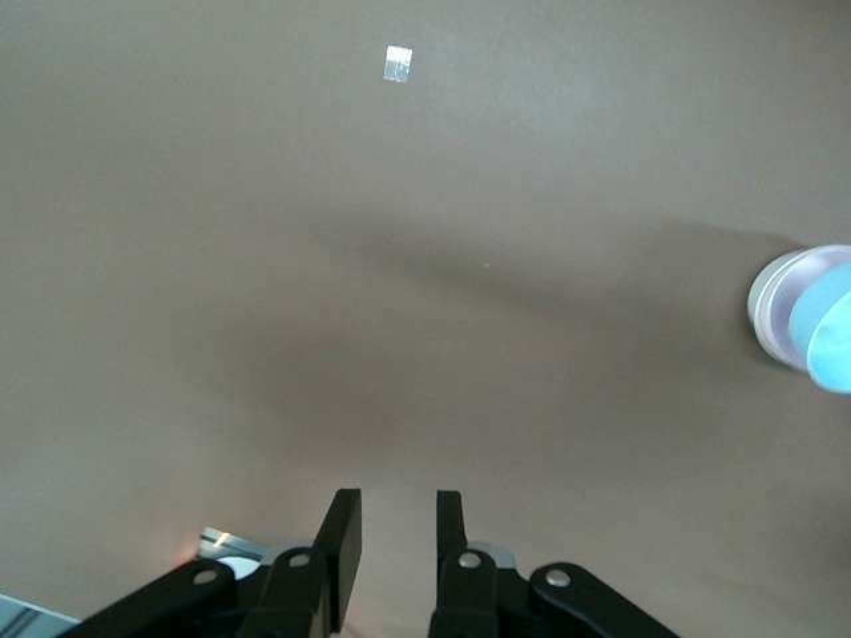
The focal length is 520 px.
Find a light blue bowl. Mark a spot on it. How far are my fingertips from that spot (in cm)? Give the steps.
Where the fingertips would meet: pixel (397, 519), depth: about 16.4 cm
Light blue bowl: pixel (819, 322), depth: about 42.2 cm
Forward = object depth - fingertip depth = 42.2 - 16.4 = 25.8 cm
Right of the fingertips: about 33.3 cm
Down from the fingertips: about -6.4 cm
Straight-line distance = sqrt(forward^2 + right^2 + down^2) = sqrt(25.8^2 + 33.3^2 + (-6.4)^2) = 42.6 cm
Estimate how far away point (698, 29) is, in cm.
46.4
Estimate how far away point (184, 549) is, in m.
0.75
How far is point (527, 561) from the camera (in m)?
0.68
